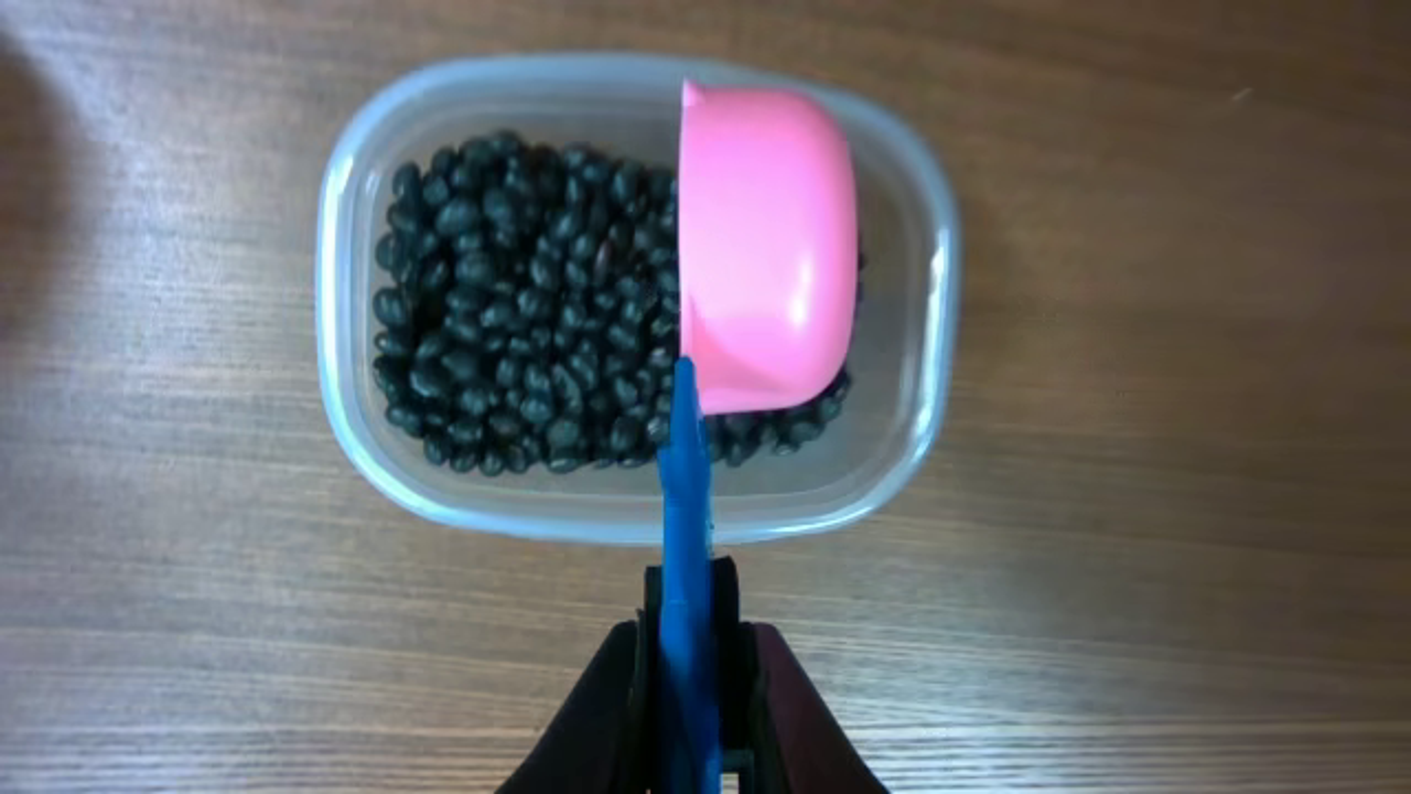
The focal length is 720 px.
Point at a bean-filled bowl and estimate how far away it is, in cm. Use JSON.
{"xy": [816, 462], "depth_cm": 21.8}
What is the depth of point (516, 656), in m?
0.26
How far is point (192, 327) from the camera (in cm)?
23.5
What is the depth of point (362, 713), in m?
0.26
